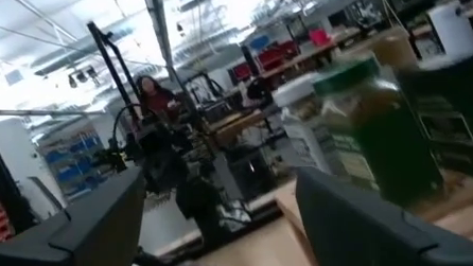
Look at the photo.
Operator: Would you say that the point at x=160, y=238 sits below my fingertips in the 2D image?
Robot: yes
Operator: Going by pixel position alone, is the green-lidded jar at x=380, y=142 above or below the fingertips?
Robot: above
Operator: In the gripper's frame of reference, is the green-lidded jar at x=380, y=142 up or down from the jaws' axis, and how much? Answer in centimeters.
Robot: down 3.2cm
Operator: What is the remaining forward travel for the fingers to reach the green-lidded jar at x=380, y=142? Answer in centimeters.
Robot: 10.9cm
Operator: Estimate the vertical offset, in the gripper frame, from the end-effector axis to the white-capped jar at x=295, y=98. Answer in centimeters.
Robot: down 2.4cm
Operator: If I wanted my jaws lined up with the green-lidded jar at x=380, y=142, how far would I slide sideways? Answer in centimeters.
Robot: right 11.2cm
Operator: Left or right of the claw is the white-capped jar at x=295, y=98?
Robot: right
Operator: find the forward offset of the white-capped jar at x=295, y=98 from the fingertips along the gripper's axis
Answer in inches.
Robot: 7.3in
